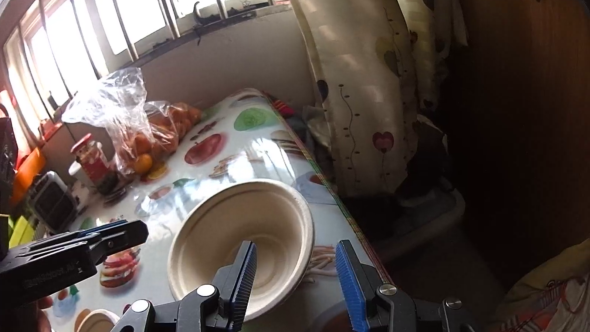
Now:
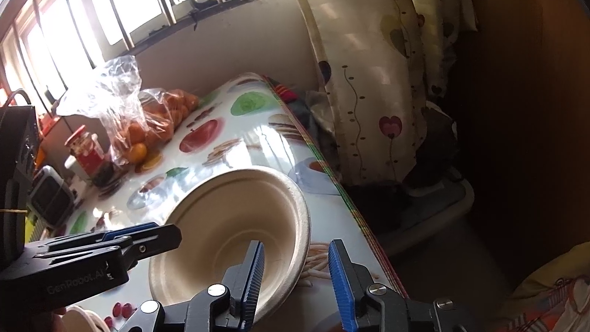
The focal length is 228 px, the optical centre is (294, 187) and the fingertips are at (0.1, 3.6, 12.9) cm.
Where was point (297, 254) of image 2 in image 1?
[303, 255]
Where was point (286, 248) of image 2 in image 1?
[292, 250]
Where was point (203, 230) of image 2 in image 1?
[216, 236]
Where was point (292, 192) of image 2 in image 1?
[298, 201]
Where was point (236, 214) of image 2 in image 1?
[244, 221]
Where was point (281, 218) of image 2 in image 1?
[287, 224]
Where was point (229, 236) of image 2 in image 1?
[238, 241]
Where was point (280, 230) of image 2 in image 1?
[285, 235]
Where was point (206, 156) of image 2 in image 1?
[212, 168]
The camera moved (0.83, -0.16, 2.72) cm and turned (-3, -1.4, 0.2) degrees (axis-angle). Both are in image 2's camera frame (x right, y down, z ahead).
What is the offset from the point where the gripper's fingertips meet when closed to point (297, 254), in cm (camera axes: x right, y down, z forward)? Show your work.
Same point in image 1: (303, 255)
Lens distortion: small
With the camera's turn undone = (303, 255) rotated by (3, 1.4, -0.2) degrees = (309, 242)
Disparity in x = 309 − 297 = 12 px
Pixels from centre = 309 − 294 = 15 px
Depth = (focal length × move right − pixels from centre × move ahead) ÷ disparity = (228 × 0.83 − 15 × 2.72) ÷ 12 = (189.24 − 40.8) ÷ 12 = 148.44 ÷ 12 = 12.4 cm
Right of the camera = (x − centre x) × depth ÷ focal length = (297 − 294) × 12.4 ÷ 228 = 0.2 cm
Down from the camera = (y − centre y) × depth ÷ focal length = (254 − 187) × 12.4 ÷ 228 = 3.6 cm
From the fingertips = (right, down, depth) − fingertips = (0.2, 3.6, 12.4) − (0.1, 3.6, 12.9) = (0.1, 0.0, -0.5) cm
Would the fingertips close on that exact spot? yes
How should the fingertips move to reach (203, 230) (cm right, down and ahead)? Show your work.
Same point in image 1: (216, 236)
Lens distortion: too large to triangulate
Depth by eye ≈ 18.6 cm
Right of the camera ≈ -7.9 cm
Down from the camera ≈ 3.8 cm
From the fingertips = (right, down, depth) − fingertips = (-7.9, 3.8, 18.6) − (0.1, 3.6, 12.9) = (-8.0, 0.2, 5.7) cm
Would the fingertips close on that exact spot? no
